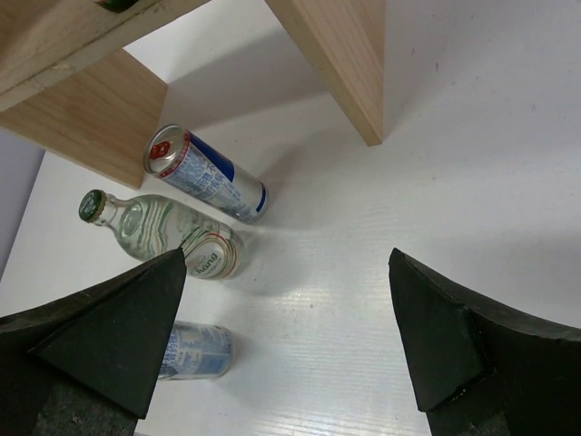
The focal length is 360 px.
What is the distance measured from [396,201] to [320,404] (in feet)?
0.620

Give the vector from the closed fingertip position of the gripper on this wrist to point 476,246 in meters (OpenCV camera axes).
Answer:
(0.146, 0.006, 0.132)

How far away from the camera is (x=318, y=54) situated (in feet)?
0.844

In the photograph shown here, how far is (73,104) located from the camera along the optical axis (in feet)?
1.535

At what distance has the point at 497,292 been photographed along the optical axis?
263mm

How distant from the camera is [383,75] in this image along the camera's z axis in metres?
0.382

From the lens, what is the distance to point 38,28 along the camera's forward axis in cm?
36.3

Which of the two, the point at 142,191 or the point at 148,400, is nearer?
the point at 148,400

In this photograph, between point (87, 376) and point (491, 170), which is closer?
point (87, 376)

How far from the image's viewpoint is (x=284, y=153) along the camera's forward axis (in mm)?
416

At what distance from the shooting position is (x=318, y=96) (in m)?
0.421

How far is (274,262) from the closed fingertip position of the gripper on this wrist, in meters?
0.225

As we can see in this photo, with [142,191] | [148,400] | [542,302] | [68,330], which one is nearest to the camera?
[68,330]

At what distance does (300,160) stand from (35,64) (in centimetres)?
26.9

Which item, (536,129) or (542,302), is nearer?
(542,302)

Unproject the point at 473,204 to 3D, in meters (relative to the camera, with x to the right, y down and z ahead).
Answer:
(0.145, -0.009, 0.293)

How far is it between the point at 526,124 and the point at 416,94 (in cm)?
10.6

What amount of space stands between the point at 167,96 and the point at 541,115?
52.3cm

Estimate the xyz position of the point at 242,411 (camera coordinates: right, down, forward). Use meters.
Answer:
(-0.052, 0.182, 0.332)

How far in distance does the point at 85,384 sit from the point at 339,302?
257 mm

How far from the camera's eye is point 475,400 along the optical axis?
7.5 centimetres

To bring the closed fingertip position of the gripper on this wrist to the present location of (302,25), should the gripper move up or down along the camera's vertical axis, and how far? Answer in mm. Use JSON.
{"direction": "up", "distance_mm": 145}

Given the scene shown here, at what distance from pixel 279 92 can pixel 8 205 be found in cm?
66.7

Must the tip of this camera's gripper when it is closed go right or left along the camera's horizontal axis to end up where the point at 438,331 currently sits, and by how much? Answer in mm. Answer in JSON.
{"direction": "right", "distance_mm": 43}

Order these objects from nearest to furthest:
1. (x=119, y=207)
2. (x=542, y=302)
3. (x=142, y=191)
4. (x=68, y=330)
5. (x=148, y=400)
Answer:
(x=68, y=330) → (x=148, y=400) → (x=542, y=302) → (x=119, y=207) → (x=142, y=191)

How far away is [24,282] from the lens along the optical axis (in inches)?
24.56

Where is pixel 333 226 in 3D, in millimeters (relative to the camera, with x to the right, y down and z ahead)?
(35, 10, 351)
